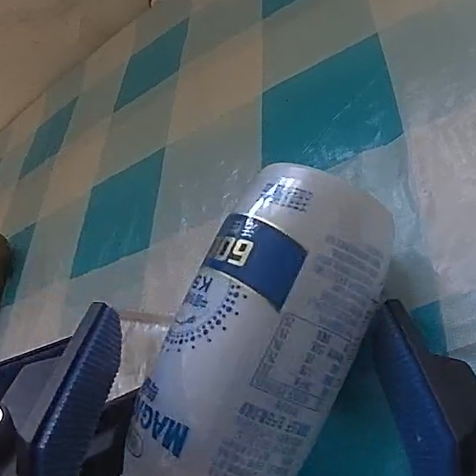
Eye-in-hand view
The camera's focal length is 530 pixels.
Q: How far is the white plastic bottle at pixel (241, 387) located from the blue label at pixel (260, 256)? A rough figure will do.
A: Best guess: 3 centimeters.
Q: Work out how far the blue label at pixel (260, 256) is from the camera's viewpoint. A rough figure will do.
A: Roughly 11 centimeters.
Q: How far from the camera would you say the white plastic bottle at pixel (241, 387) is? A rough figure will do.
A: It's roughly 10 centimeters from the lens.
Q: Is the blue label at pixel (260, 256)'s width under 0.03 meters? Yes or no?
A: Yes
